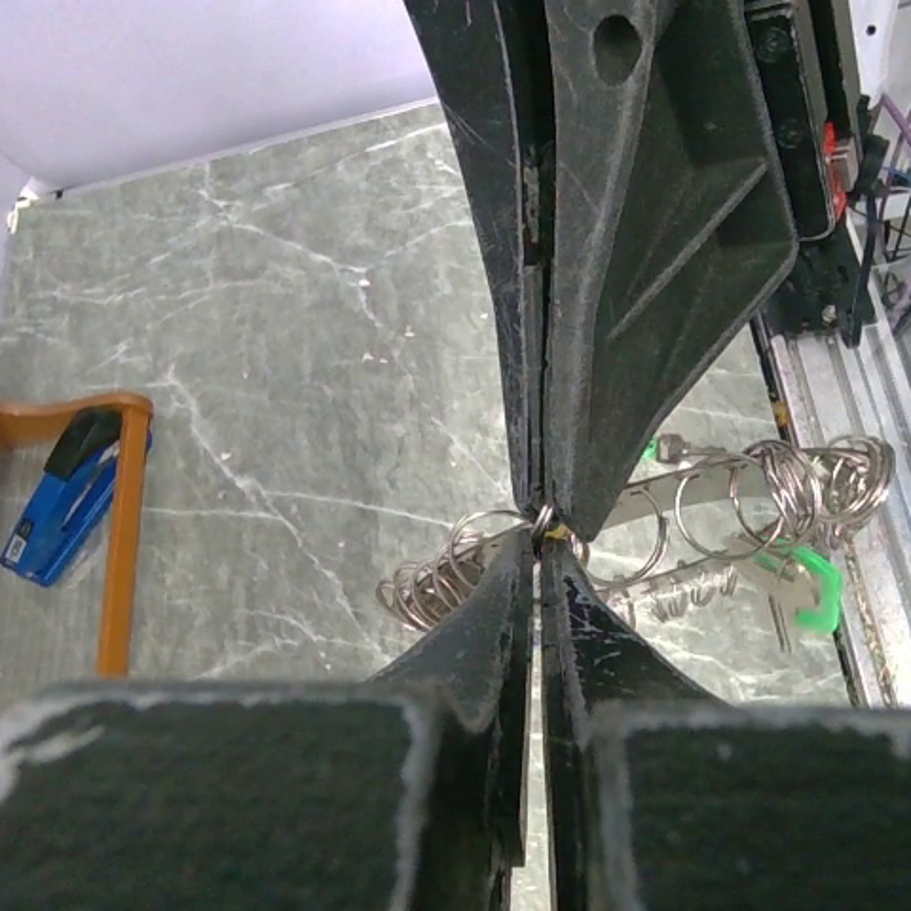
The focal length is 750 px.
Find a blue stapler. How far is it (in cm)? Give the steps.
Position in the image: (74, 494)
Edge pixels: (30, 580), (114, 410)
Apparent span = √((114 − 30)² + (580 − 410)²) = 190 px
Actual span ≈ 15.2 cm
Depth = focal length × actual span ÷ apparent span = 750 × 15.2 ÷ 190 = 60.0 cm
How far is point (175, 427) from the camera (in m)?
0.653
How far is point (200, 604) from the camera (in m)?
0.590
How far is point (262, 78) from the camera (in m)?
0.738
